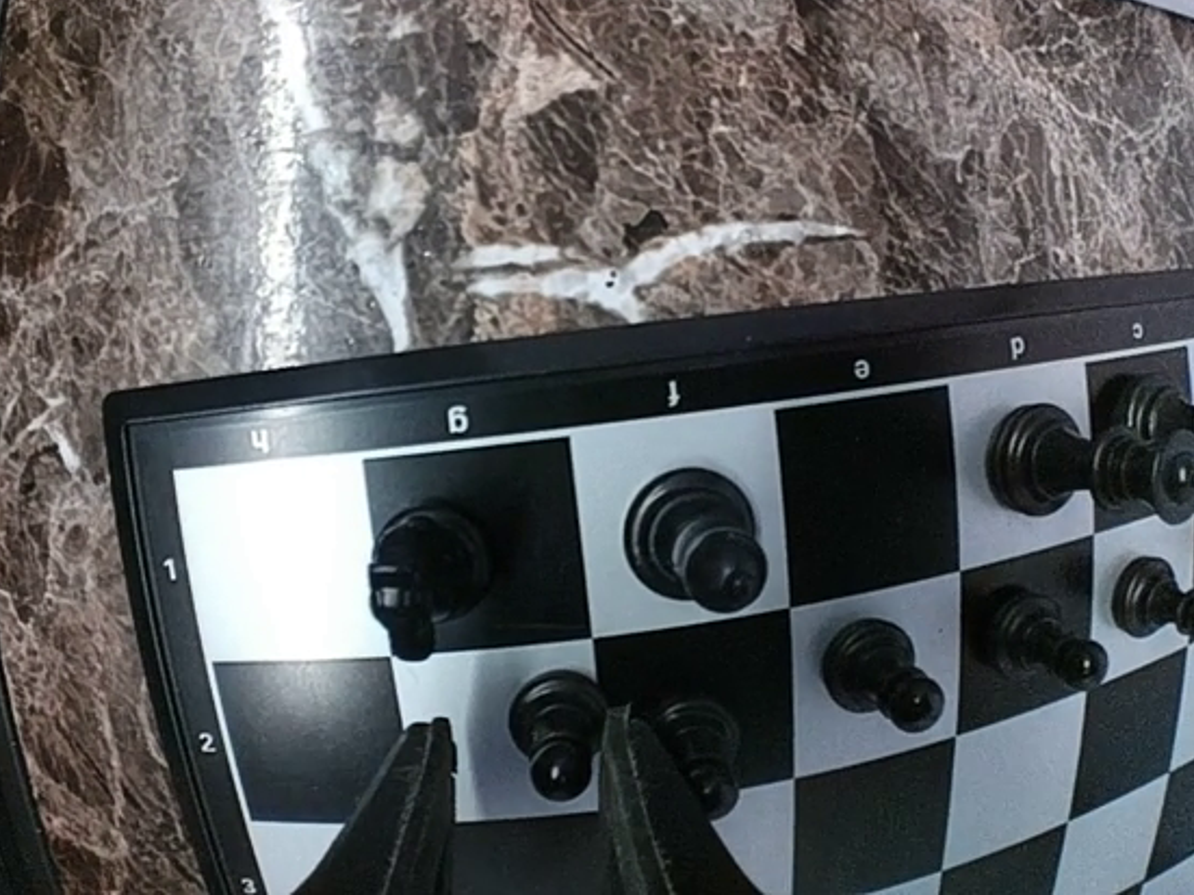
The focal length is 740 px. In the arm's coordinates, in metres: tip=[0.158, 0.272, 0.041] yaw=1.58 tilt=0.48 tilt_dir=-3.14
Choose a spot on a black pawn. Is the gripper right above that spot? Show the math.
Black pawn: pixel (870, 662)
Where the gripper would land: (526, 741)
Gap right in the picture ≈ 0.052 m
Gap up in the picture ≈ 0.009 m
Picture right, in the arm's axes = (cos(yaw), sin(yaw)) = (cos(1.58), sin(1.58)) = (-0.009, 1.000)
Picture up, in the arm's axes = (-sin(yaw), cos(yaw)) = (-1.000, -0.009)
Move = gap right * picture right + gap up * picture up = 0.052 * (-0.009, 1.000) + 0.009 * (-1.000, -0.009) = (-0.009, 0.052) m
Target = tip + move = (0.158, 0.272) + (-0.009, 0.052) = (0.149, 0.324) m
Length of the move = sqrt((-0.009)^2 + 0.052^2) = 0.053 m
Lined up (within 0.02 m)? 0.053 >= 0.02, so no
